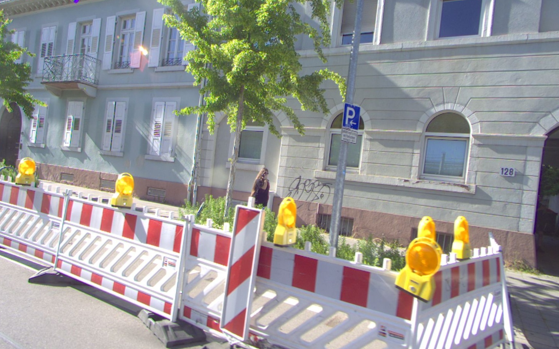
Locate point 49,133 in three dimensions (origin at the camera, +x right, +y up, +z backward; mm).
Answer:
(-10860, 1857, -17394)

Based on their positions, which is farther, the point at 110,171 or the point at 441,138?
the point at 110,171

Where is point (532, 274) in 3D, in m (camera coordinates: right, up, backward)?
(5.56, -2.11, -8.56)

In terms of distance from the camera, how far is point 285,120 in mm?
11802

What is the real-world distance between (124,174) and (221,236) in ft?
31.2

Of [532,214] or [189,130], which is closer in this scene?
[532,214]

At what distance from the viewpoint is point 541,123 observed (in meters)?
8.85

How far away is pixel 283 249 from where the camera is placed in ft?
22.9

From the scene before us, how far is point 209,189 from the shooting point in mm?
13017

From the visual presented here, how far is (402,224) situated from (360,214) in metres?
1.14

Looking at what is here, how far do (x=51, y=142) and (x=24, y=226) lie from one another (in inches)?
450

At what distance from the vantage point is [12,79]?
13050mm

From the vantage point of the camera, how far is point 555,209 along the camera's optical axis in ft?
78.7

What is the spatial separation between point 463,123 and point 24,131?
63.7 feet

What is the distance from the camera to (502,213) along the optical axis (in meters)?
9.08

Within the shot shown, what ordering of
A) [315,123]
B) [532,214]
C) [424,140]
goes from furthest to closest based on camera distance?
[315,123] > [424,140] > [532,214]

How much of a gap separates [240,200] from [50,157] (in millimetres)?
10725

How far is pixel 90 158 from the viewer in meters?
15.9

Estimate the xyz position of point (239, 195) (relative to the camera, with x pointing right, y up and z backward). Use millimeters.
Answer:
(-1360, -662, -12537)

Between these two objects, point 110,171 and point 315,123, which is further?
point 110,171

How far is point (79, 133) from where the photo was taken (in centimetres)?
1638

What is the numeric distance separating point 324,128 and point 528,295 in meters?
6.31

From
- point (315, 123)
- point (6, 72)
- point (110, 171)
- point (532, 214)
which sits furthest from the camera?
point (110, 171)
